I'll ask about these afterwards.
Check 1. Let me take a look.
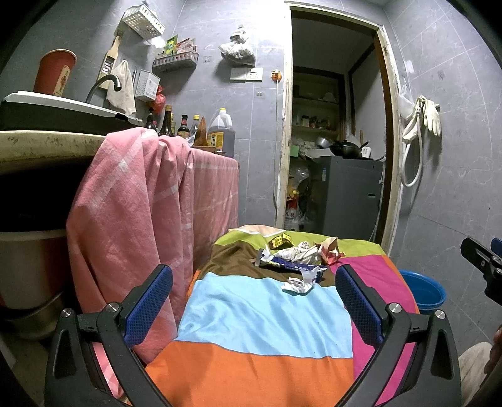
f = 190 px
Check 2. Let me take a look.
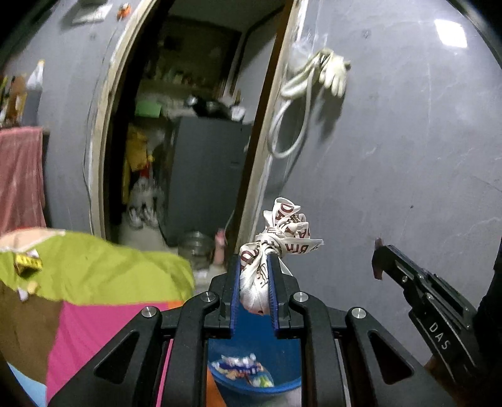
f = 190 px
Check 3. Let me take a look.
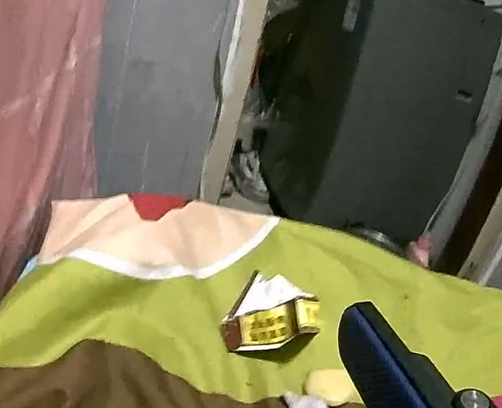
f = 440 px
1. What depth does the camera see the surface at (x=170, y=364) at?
Approx. 22.9 centimetres.
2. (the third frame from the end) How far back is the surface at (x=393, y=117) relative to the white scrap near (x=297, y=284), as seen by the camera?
Approx. 54.1 centimetres.
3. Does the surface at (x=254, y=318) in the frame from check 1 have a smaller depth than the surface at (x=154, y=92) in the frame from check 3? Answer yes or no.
Yes.
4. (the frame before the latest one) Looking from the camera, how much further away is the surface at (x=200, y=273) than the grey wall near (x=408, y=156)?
Approx. 62.9 centimetres.
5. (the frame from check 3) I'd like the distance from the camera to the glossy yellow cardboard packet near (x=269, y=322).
Approx. 25.8 centimetres.
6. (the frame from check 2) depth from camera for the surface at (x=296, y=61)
Approx. 62.4 centimetres.
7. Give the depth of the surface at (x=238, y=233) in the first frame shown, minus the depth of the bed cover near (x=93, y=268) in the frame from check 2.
28.2 centimetres.
